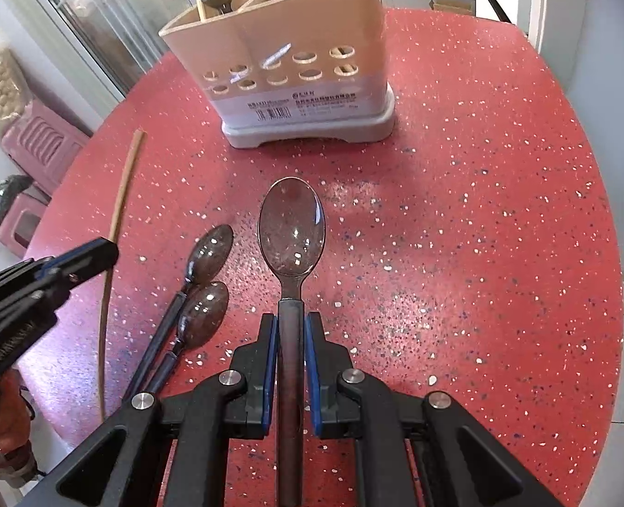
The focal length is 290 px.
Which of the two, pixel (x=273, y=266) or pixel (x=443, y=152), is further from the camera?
Pixel (x=443, y=152).

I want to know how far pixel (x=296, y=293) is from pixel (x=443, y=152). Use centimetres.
Around 16.6cm.

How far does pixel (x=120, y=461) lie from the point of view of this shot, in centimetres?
Around 4.0cm.

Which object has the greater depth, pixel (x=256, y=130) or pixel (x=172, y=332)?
Pixel (x=256, y=130).

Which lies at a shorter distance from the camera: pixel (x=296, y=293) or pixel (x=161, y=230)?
Pixel (x=296, y=293).

